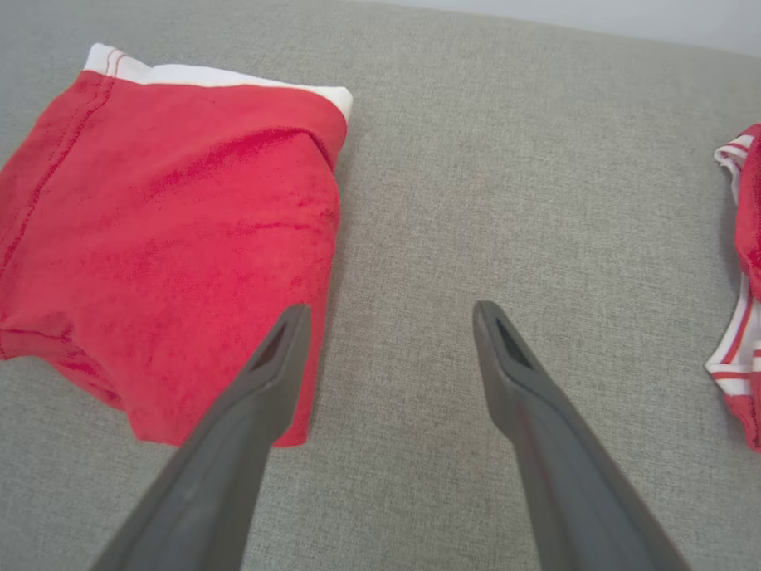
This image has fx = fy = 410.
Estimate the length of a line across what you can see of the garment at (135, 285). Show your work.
True span ~ 17.5 cm
Edges: (114, 406), (175, 64)
Span in the image = sqrt((175 - 114)**2 + (406 - 64)**2) = 347 px
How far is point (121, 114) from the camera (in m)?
0.199
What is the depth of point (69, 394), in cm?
18.9
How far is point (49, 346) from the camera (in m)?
0.164
